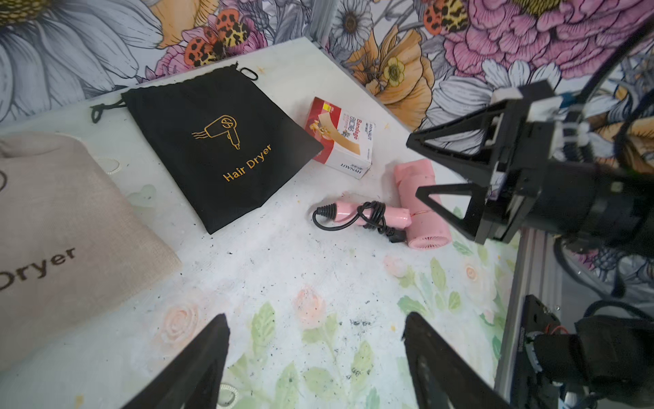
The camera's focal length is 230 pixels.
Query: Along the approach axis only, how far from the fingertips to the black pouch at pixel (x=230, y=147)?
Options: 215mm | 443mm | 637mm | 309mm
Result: 309mm
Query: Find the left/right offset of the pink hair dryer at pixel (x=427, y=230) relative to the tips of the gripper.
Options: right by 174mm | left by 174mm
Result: right by 174mm
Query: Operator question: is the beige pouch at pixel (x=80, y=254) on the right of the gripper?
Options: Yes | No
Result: No
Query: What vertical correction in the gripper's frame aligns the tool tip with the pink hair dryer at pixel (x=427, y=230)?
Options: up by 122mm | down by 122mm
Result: down by 122mm
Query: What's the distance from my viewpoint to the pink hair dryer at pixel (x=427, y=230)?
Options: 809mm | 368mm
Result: 368mm
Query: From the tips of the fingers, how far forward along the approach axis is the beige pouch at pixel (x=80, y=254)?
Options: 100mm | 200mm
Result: 100mm
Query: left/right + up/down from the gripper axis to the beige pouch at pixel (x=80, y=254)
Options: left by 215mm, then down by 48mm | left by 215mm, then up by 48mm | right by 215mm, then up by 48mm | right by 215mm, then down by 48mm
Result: left by 215mm, then down by 48mm
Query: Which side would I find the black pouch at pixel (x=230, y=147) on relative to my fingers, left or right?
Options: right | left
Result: left
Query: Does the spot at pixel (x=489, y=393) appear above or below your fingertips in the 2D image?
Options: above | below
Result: below
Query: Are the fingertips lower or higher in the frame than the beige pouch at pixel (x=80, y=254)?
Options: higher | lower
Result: lower
